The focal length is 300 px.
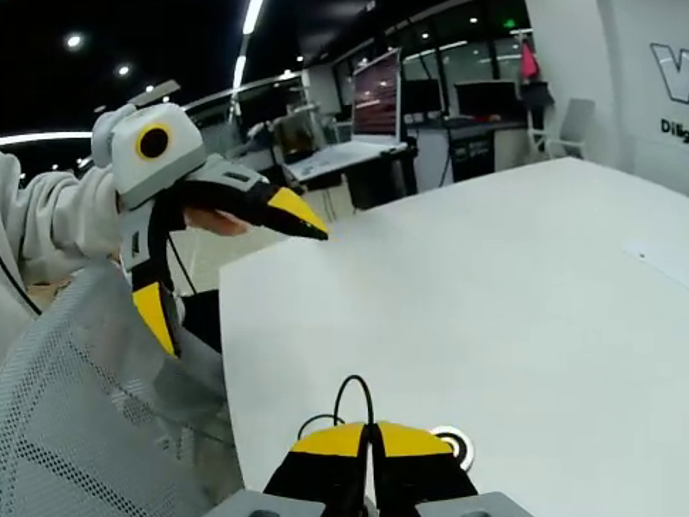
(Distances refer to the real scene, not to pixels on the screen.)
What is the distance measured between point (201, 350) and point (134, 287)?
0.204m

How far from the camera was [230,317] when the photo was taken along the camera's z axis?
401 millimetres

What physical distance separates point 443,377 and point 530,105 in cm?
241.7

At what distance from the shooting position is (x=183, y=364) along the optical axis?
291 millimetres

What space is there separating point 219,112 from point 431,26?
145.37 inches

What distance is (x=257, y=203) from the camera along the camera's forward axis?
0.660 feet

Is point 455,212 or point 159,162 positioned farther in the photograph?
point 455,212

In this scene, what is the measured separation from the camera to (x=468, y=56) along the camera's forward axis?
292.6 centimetres

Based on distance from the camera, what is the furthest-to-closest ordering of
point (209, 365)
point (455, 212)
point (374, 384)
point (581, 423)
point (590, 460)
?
point (455, 212) → point (209, 365) → point (374, 384) → point (581, 423) → point (590, 460)

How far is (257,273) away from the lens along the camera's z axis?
1.641ft

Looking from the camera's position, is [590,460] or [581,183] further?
[581,183]

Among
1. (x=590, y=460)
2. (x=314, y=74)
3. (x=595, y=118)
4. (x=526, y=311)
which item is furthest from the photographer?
(x=314, y=74)

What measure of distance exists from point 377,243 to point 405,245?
49mm

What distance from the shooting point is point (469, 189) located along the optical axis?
653 millimetres

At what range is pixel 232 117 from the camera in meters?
4.638

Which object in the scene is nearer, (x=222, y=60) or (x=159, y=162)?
(x=159, y=162)

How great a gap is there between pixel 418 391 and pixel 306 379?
0.109m

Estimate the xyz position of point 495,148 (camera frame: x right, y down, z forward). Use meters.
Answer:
(1.127, -0.858, 1.975)

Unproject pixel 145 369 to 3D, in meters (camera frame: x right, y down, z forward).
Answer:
(-0.199, 0.105, 0.234)

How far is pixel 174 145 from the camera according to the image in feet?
0.601

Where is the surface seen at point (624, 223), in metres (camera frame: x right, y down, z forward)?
(0.533, -0.076, 0.387)

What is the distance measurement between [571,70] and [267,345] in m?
2.493

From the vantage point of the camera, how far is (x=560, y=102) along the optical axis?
62.98 inches
